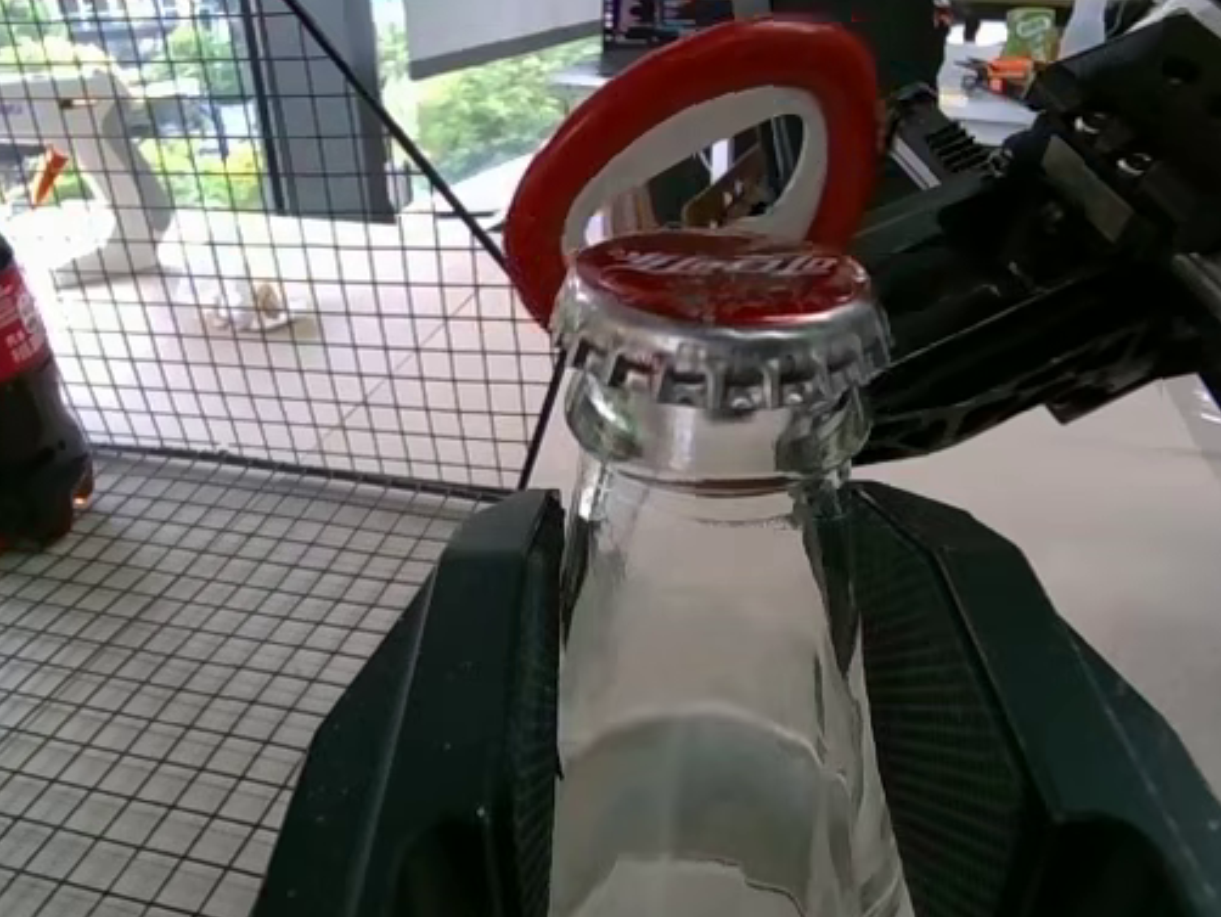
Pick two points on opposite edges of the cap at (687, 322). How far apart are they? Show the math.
True span ≈ 3.1 cm
Edge pixels: (553, 322), (881, 322)
Apparent span = 881 − 553 = 328 px
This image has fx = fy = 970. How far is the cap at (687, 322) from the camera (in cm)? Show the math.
Distance from the camera = focal length × true span ÷ apparent span = 970 × 3.1 ÷ 328 = 9.2 cm
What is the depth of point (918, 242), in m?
0.153
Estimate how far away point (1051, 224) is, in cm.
15.0
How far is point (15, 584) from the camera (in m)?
0.329
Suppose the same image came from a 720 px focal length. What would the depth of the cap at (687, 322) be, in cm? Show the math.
Distance from the camera = focal length × true span ÷ apparent span = 720 × 3.1 ÷ 328 = 6.8 cm
